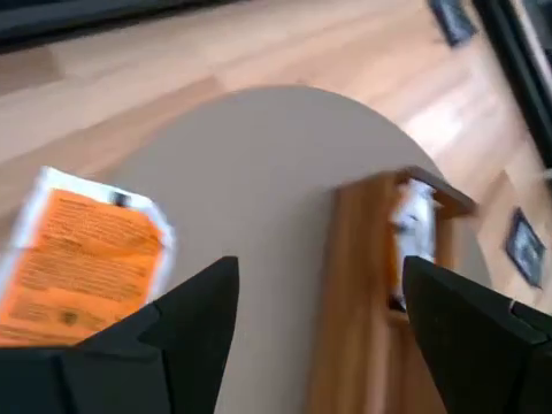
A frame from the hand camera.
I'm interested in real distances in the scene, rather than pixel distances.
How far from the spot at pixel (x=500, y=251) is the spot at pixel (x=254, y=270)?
29.9 cm.
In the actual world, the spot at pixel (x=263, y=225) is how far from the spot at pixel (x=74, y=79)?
12.1 cm.
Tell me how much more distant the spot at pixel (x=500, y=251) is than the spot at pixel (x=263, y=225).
15.8 cm.
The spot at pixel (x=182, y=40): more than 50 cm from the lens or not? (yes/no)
No.
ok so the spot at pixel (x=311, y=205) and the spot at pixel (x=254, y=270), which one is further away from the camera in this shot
The spot at pixel (x=311, y=205).
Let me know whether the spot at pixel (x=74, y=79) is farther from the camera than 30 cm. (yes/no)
No.
